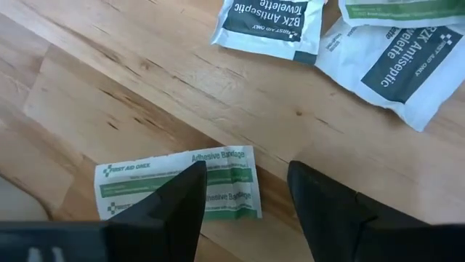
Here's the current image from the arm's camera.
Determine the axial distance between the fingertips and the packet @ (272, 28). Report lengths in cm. roughly 0.9 centimetres
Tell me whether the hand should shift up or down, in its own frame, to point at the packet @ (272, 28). up
